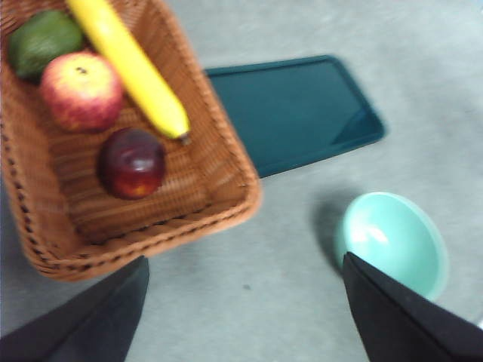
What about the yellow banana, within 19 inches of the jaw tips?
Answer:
yes
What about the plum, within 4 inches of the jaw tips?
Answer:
no
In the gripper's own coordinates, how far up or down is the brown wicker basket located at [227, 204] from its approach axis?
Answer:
down by 2.6 inches
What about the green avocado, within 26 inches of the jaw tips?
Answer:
yes
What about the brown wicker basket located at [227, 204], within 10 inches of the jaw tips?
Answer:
yes
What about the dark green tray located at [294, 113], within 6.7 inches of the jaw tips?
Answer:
no
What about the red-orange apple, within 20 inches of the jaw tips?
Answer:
yes
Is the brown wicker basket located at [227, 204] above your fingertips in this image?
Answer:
yes
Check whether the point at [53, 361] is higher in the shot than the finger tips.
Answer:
no
